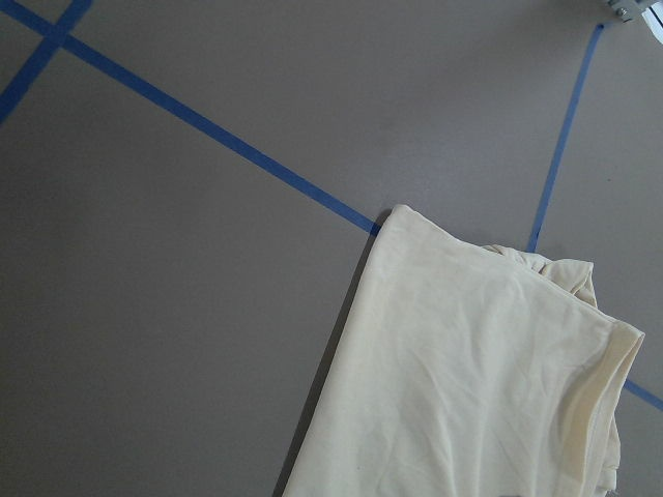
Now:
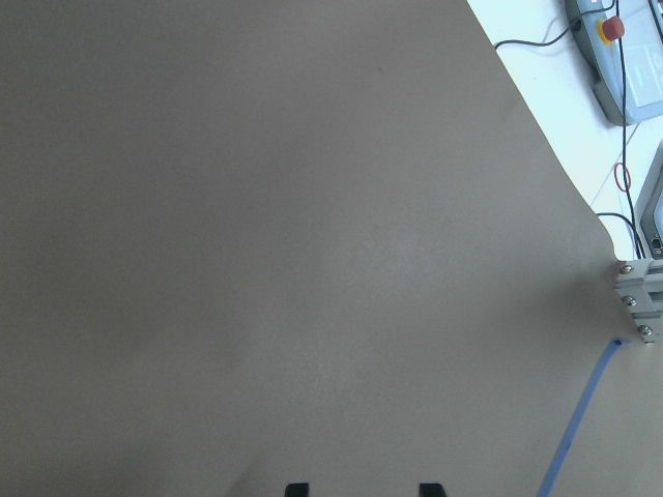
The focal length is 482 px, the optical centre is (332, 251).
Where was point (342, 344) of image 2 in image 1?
[410, 62]
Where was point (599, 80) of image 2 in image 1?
out of view
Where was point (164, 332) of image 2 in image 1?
[317, 73]
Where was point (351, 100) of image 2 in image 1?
out of view
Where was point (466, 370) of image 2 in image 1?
[491, 64]
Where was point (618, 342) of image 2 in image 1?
[602, 26]
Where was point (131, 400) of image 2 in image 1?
[316, 108]
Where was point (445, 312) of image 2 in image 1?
[467, 31]
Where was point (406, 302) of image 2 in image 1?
[440, 30]
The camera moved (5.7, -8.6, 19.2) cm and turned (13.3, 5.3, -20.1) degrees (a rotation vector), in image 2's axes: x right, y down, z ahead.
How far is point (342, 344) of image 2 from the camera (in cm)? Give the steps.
In image 1: (410, 62)
Lens distortion: small
Without the rotation = (410, 62) rotated by (-13.3, -5.3, 20.1) degrees = (400, 210)
Shift in y = 210 - 344 = -134 px
Pixels from centre = 210 - 251 = -41 px
Depth = (focal length × move down - pixels from centre × move ahead) / shift = (482 × (-8.6) - (-41) × 19.2) / (-134) = (-4145.2 - (-787.2)) / (-134) = -3358 / (-134) = 25.1 cm
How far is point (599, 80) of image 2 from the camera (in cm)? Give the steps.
In image 1: out of view, so can't triangulate
Depth by eye ≈ 64.6 cm
